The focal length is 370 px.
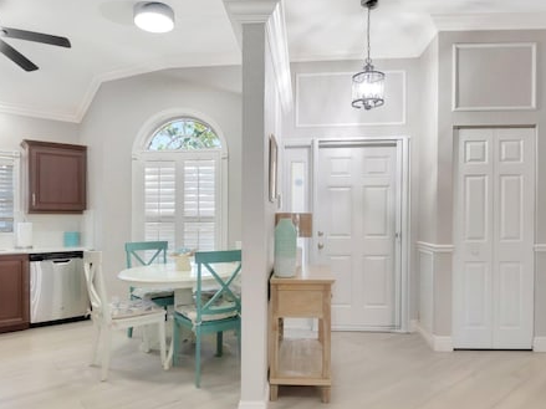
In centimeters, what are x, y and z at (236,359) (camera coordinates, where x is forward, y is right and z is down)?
(310, -30, 132)

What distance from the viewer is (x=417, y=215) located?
12.0ft

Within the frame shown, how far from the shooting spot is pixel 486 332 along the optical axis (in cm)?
319

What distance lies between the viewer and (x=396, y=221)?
3.74 meters

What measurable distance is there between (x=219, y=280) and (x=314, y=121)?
6.75 ft

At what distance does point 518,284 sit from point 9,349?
4676mm

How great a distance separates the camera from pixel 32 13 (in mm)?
3146

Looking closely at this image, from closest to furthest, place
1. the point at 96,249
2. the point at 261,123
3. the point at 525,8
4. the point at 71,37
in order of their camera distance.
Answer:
the point at 261,123
the point at 525,8
the point at 71,37
the point at 96,249

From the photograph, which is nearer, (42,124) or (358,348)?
(358,348)

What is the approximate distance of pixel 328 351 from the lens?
2.41m

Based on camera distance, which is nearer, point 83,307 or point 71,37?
point 71,37

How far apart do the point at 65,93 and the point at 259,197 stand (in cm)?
371

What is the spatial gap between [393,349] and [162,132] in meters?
3.37

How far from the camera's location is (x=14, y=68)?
4.12m

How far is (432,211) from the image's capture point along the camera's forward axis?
11.0 ft

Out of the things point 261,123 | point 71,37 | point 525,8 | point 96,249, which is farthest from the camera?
point 96,249

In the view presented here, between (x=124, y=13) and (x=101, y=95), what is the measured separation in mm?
1538

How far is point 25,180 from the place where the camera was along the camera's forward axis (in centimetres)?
457

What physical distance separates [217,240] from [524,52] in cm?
347

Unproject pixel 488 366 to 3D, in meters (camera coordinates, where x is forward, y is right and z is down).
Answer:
(2.87, 1.75, 1.31)

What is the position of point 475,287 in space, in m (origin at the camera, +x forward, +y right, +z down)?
(3.22, 1.84, 0.76)

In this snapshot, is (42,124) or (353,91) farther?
(42,124)

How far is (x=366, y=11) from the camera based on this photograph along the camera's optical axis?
9.89 ft
